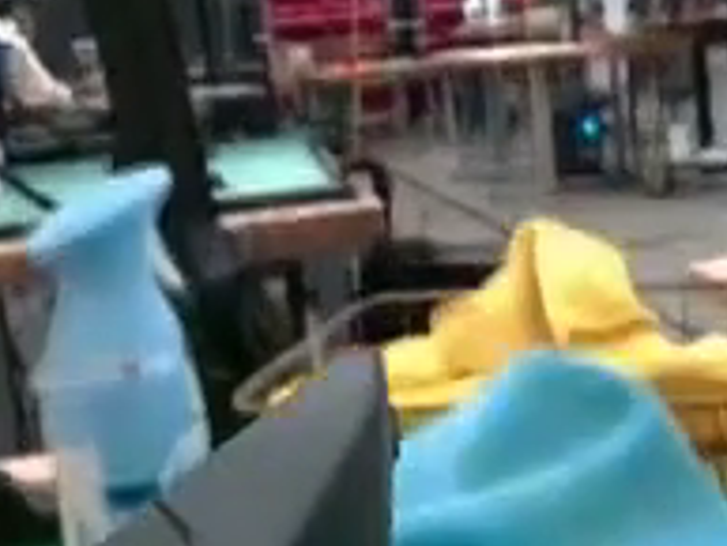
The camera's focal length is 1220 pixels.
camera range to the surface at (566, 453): 354 millimetres
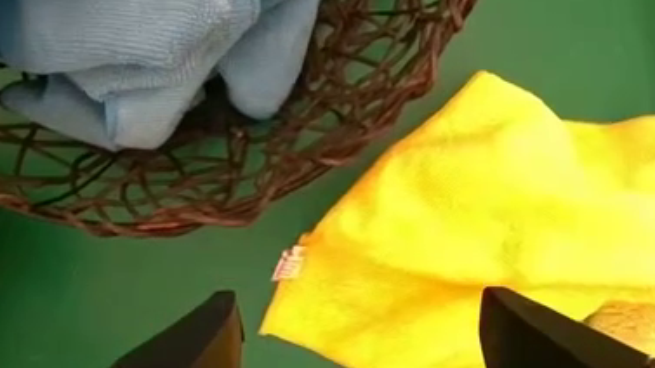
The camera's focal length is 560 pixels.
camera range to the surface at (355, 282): 320 millimetres
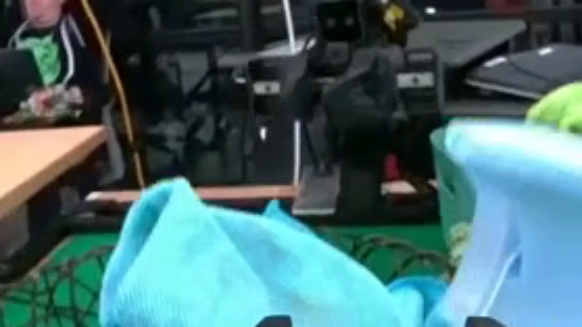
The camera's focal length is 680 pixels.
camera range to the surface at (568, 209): 153 millimetres
